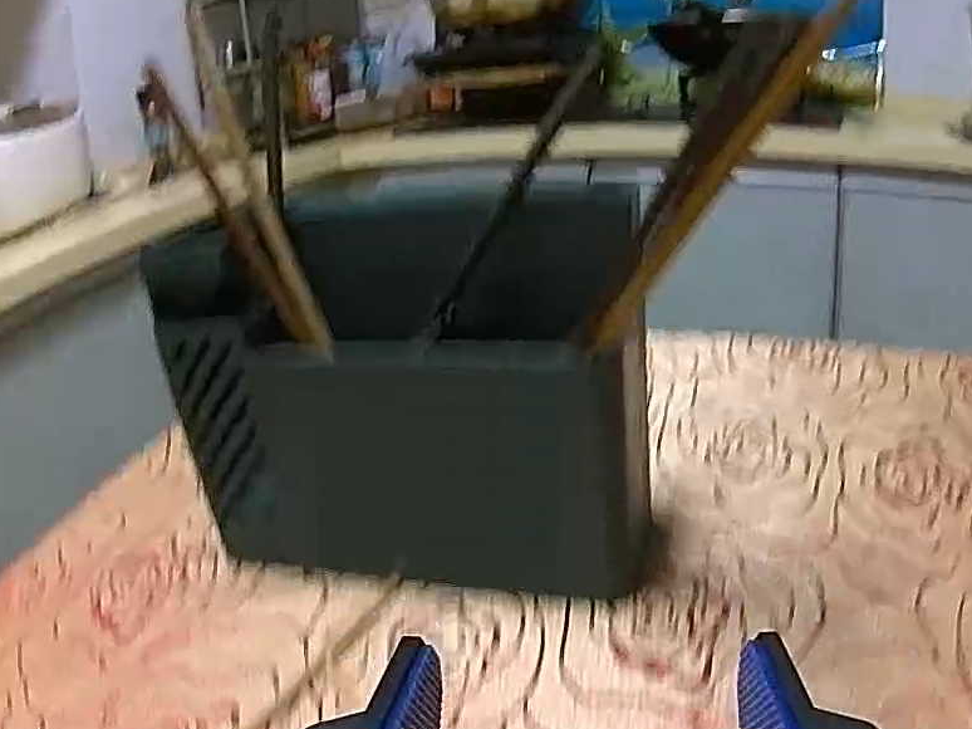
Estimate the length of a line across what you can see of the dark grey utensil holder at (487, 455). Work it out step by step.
Physical span ≈ 16.6 cm
Edges: (385, 188), (406, 574)
Apparent span = sqrt((406 - 385)^2 + (574 - 188)^2) = 387 px
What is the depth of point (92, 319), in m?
0.76
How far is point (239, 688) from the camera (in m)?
0.29
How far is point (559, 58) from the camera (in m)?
1.17
